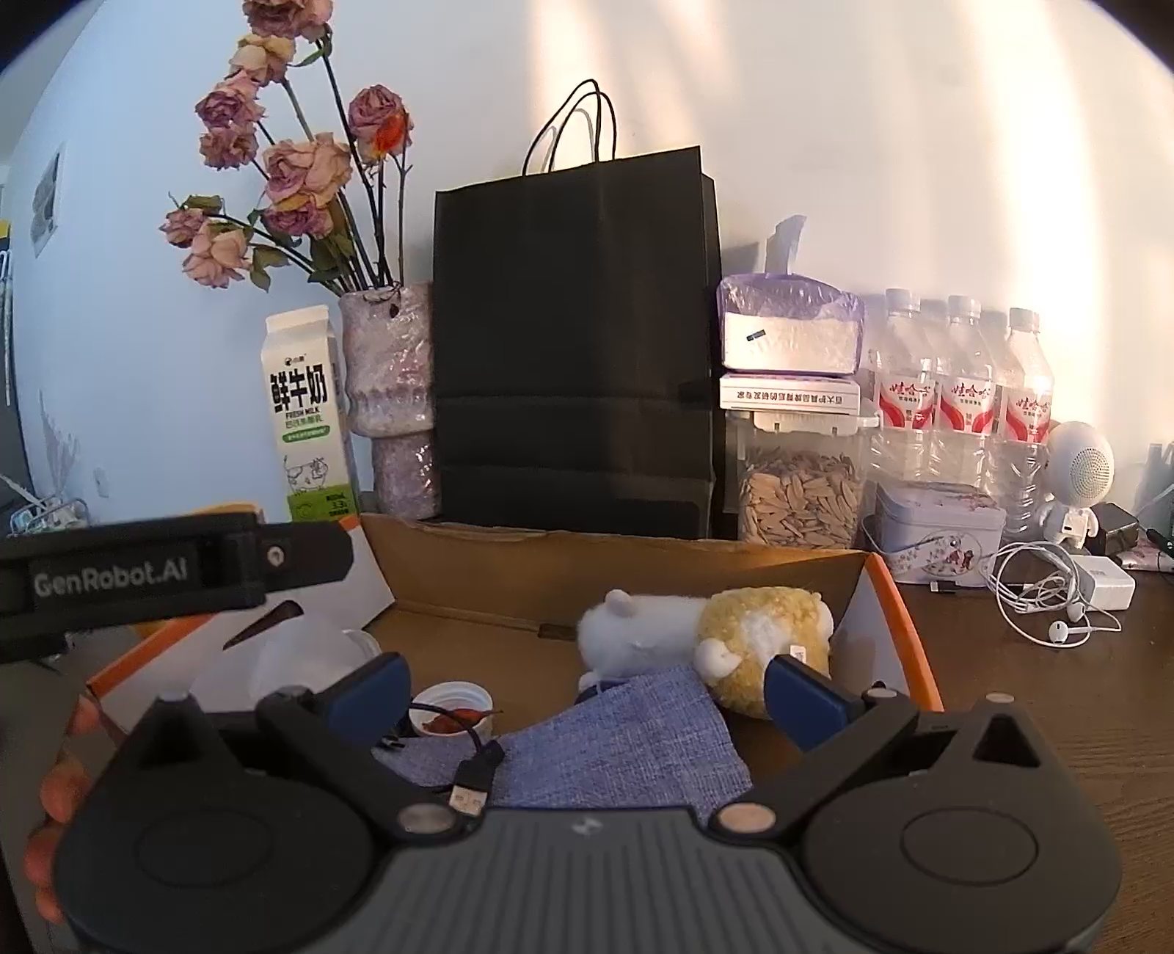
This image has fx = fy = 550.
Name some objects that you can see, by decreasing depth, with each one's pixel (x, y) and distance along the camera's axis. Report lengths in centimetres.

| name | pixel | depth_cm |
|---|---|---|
| marbled flower vase | [387, 332] | 46.6 |
| milk carton | [300, 364] | 46.0 |
| black paper bag | [576, 360] | 43.0 |
| plastic water bottle | [865, 376] | 42.0 |
| plastic water bottle | [903, 362] | 40.9 |
| plastic water bottle | [935, 328] | 39.3 |
| plastic water bottle | [965, 411] | 38.5 |
| plastic water bottle | [1018, 461] | 38.3 |
| plastic water bottle | [993, 325] | 37.2 |
| cardboard box | [499, 610] | 34.5 |
| white plush toy | [625, 635] | 25.3 |
| cardboard box | [172, 657] | 20.5 |
| yellow plush toy | [739, 631] | 19.2 |
| blue fabric pouch | [659, 739] | 18.3 |
| black USB cable | [473, 778] | 18.1 |

